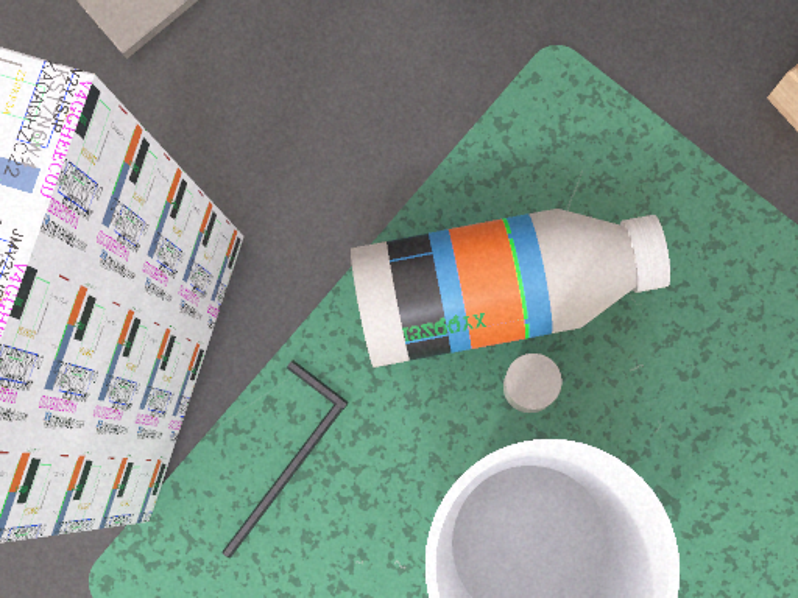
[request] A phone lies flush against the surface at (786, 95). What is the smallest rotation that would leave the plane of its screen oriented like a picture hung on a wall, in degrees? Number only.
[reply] 0
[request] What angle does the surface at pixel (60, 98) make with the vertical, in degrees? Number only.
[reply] 90
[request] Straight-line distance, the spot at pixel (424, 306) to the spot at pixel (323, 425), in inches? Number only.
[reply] 3
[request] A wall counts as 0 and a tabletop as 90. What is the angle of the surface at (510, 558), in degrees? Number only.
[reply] 90
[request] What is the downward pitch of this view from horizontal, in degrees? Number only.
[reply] 81
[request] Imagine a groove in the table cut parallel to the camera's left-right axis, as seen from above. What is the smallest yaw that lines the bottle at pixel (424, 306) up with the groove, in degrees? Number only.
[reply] 11
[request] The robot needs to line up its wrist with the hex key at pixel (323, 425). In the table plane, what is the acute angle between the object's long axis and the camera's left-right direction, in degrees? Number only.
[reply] 53
